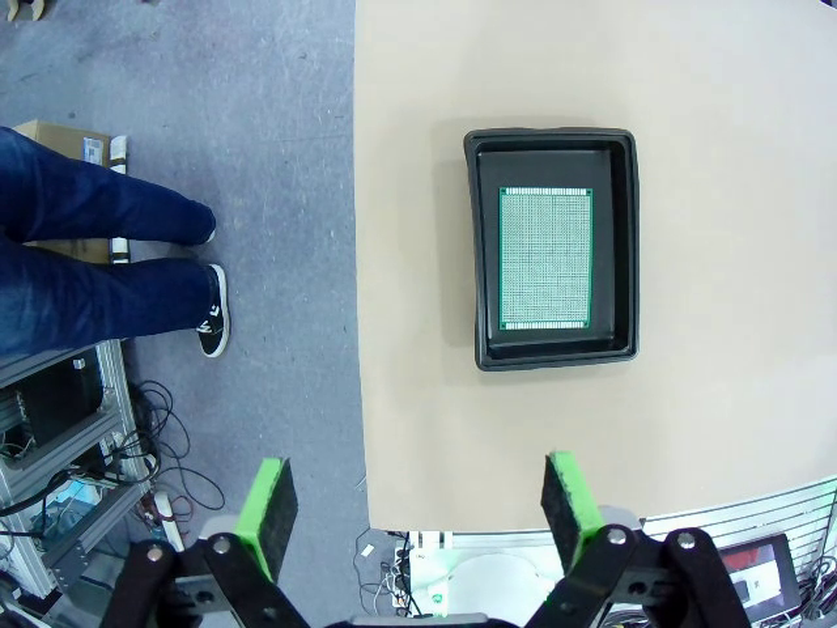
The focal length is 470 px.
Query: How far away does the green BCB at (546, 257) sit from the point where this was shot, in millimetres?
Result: About 383 mm.
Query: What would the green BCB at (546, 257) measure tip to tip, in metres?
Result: I'd say 0.120 m.
